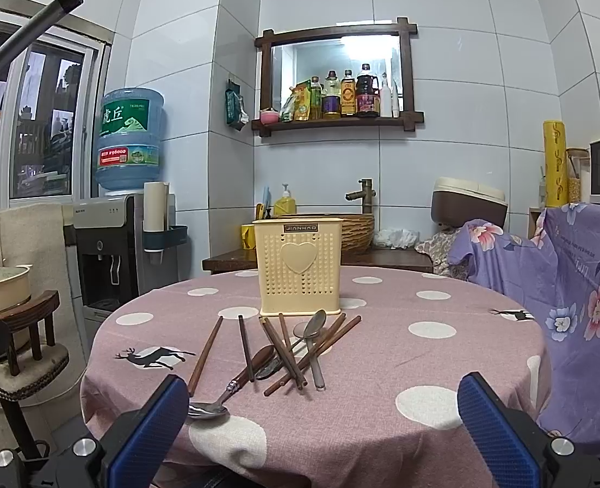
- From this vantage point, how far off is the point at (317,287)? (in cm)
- 53.1 centimeters
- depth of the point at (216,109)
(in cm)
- 122.1 centimeters
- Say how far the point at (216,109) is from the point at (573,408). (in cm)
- 151.3 centimeters
